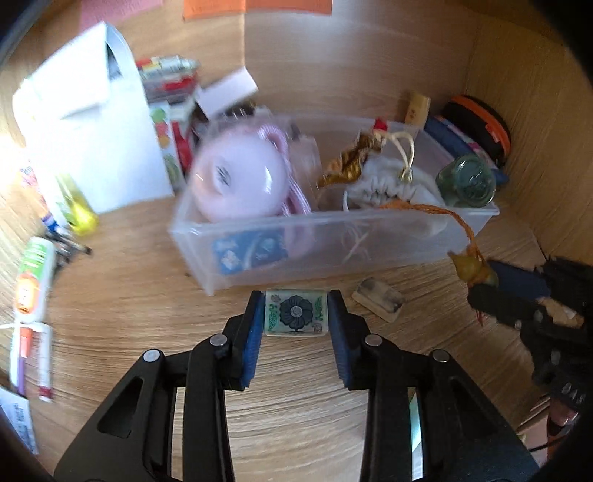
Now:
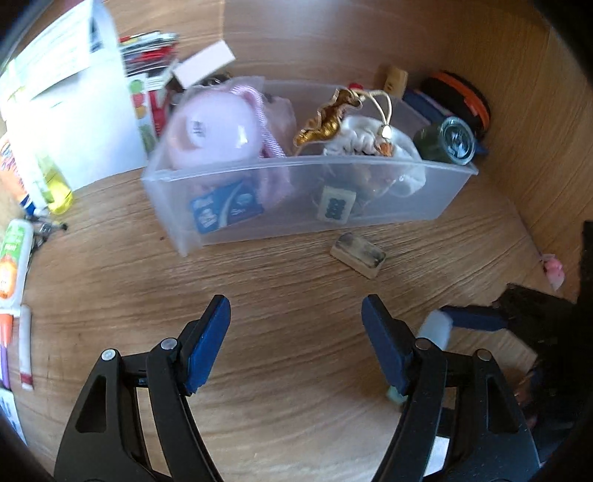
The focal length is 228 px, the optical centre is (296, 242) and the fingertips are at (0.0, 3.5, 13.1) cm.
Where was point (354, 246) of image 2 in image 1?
[375, 291]
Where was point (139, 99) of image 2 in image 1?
[162, 128]
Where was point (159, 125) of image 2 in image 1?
[184, 160]
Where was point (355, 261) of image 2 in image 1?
[375, 306]
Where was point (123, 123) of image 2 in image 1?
[146, 152]
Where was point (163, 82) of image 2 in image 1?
[186, 112]
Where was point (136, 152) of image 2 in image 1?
[160, 181]
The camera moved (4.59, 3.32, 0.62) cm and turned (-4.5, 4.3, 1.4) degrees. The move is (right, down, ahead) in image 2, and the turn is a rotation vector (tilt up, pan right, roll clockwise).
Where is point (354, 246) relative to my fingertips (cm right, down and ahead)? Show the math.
Same point in image 1: (375, 291)
Lens distortion: too large to triangulate
Depth ≈ 18.4 cm
Right of the camera = (x - centre x) * depth / focal length = (354 - 296) * 18.4 / 228 = 4.7 cm
Down from the camera = (y - centre y) * depth / focal length = (246 - 242) * 18.4 / 228 = 0.3 cm
Offset = (right, down, depth) - fingertips = (4.7, 0.3, 18.4) - (0.0, 3.5, 13.1) = (4.7, -3.2, 5.3) cm
Is that point where the fingertips would close? no
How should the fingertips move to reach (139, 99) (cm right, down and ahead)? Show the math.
Same point in image 1: (162, 128)
Lens distortion: too large to triangulate
Depth ≈ 16.7 cm
Right of the camera ≈ -17.2 cm
Down from the camera ≈ -15.7 cm
Offset = (right, down, depth) - fingertips = (-17.2, -15.7, 16.7) - (0.0, 3.5, 13.1) = (-17.2, -19.2, 3.6) cm
Is that point where the fingertips would close? no
